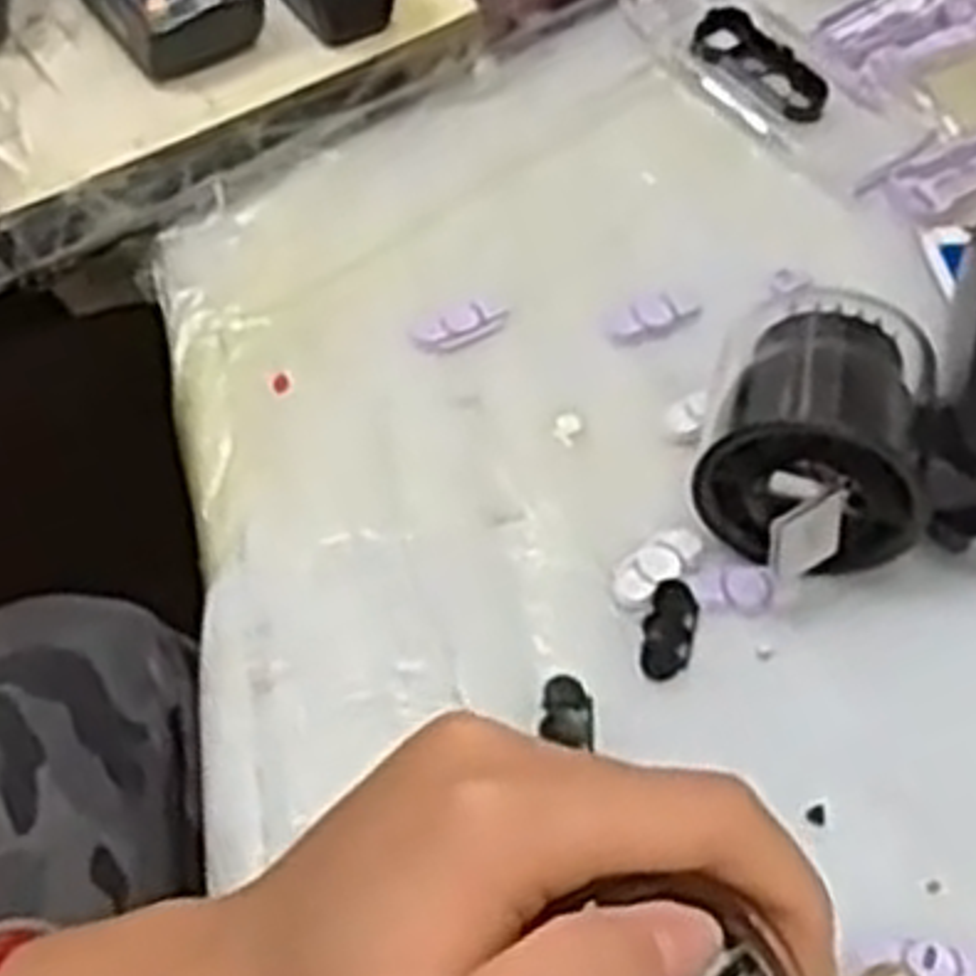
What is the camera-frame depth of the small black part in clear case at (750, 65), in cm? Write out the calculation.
Edges: (696, 22), (827, 106)
Actual size parallel to the image plane ~ 5.2 cm
Size in pixels = sqrt((827 - 696)**2 + (106 - 22)**2) = 156 px
Focal length ~ 1750 px
Distance from the camera = focal length * actual size / size in pixels = 1750 * 5.2 / 156 = 58.3 cm
